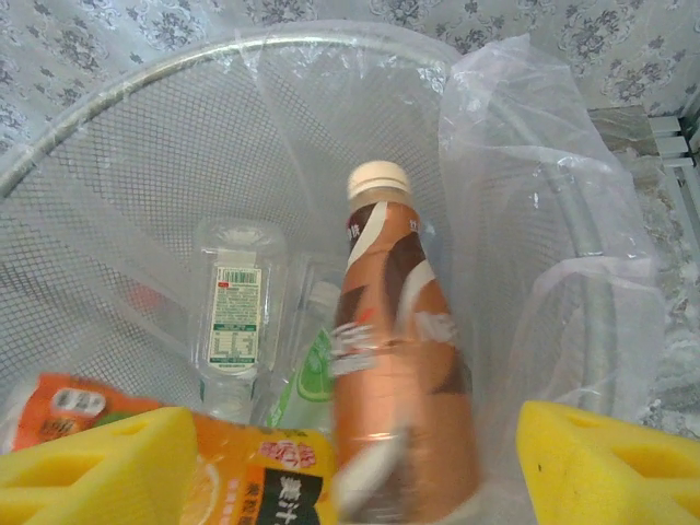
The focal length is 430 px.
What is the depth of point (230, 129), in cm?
24.4
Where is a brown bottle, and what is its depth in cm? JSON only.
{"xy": [405, 426], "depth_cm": 15.2}
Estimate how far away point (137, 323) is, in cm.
27.1
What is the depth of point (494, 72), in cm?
15.8
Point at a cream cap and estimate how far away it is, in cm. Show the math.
Pixel: (377, 174)
Endpoints: (348, 181), (406, 175)
Apparent size = √((406 − 348)² + (181 − 175)²) = 58 px
True size ≈ 3.0 cm
Depth = focal length × true size ÷ apparent size = 430 × 3.0 ÷ 58 = 22.2 cm
